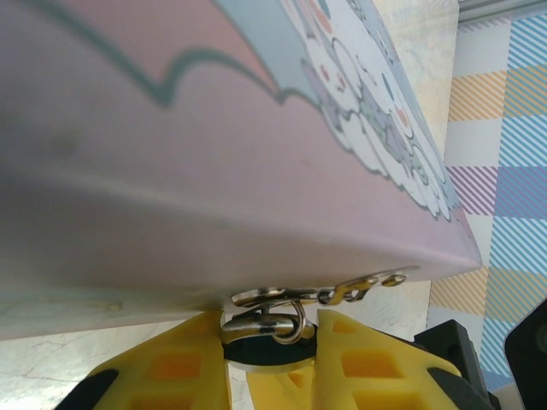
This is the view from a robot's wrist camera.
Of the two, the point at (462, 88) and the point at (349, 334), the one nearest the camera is the point at (349, 334).
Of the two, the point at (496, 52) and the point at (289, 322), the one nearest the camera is the point at (289, 322).
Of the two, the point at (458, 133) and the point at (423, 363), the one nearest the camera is the point at (423, 363).
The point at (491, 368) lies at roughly 0.56 m from the camera.
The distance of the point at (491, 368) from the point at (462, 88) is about 0.51 m.
